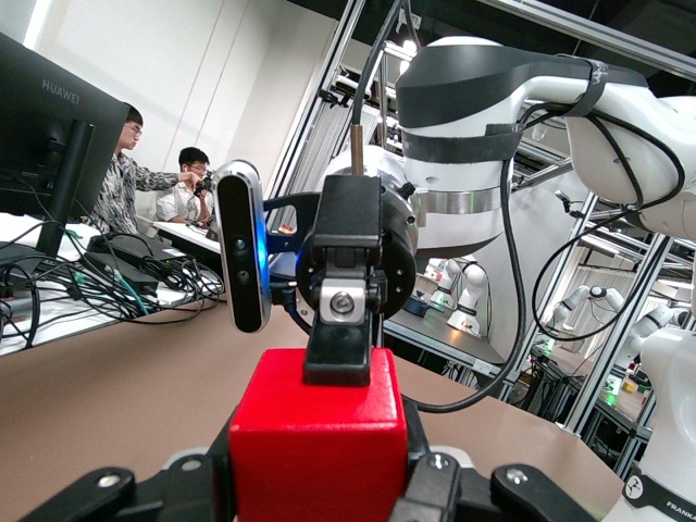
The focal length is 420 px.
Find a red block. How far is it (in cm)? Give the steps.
Location: (318, 451)
Edges: (230, 435), (406, 435)
Size in pixels = 406 - 230 = 176 px
Physical size ≈ 4.8 cm
Depth = focal length · physical size / size in pixels = 420 · 4.8 / 176 = 11.5 cm
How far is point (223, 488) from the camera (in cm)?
12.3
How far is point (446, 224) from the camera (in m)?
0.378
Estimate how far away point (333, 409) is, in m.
0.122
